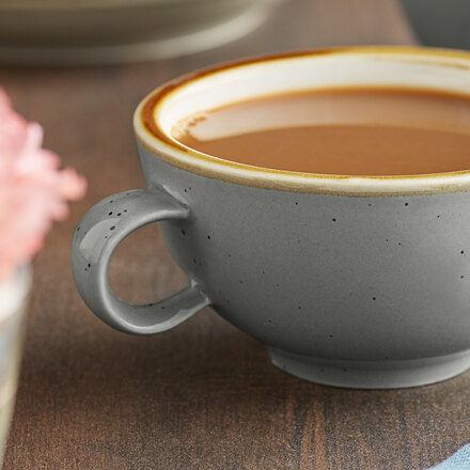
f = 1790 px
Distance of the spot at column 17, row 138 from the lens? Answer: 0.307 m
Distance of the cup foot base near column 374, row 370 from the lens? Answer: 0.392 m
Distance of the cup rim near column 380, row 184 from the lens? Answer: 0.360 m
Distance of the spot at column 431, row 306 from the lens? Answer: 0.376 m
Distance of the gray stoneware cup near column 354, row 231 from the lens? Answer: 0.365 m
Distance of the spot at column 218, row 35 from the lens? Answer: 0.629 m
